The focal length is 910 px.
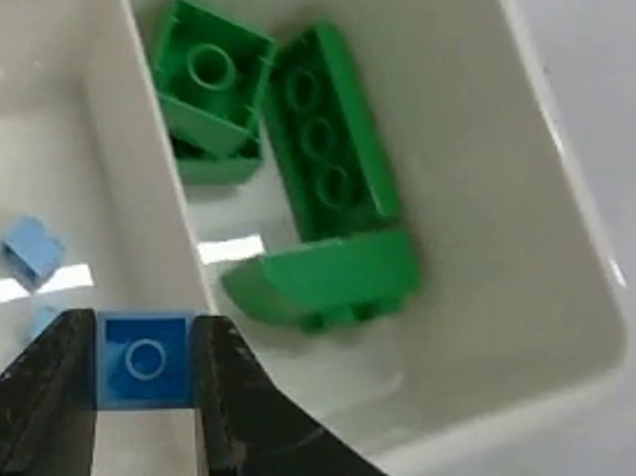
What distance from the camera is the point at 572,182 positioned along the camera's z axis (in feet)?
0.73

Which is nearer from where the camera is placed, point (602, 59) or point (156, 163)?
point (156, 163)

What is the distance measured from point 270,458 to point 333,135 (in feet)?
0.66

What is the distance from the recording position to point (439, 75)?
0.25 metres

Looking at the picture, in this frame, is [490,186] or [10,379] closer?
[10,379]

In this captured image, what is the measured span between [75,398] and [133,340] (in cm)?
3.3

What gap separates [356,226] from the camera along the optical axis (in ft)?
0.90

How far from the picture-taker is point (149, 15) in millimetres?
247

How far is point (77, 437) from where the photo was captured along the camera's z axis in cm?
10.9

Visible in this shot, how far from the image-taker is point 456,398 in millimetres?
248

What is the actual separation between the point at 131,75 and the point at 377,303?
0.10 meters

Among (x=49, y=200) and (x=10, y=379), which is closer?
(x=10, y=379)

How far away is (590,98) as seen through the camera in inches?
13.93

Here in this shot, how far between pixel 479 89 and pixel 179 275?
9.1 centimetres

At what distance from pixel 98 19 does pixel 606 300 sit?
0.15 m

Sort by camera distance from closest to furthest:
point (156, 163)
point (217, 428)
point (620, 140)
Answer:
1. point (217, 428)
2. point (156, 163)
3. point (620, 140)

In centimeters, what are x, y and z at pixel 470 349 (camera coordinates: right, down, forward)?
(4.2, 3.1, 26.4)

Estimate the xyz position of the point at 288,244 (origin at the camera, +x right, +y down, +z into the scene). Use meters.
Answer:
(-0.010, 0.002, 0.290)

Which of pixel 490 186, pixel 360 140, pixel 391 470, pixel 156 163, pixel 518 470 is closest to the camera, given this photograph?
pixel 391 470

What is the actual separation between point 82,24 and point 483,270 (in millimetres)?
128

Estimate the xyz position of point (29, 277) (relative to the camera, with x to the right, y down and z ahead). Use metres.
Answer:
(-0.084, 0.012, 0.256)

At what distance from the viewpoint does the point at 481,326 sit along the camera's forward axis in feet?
0.85

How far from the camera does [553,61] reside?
0.35 m
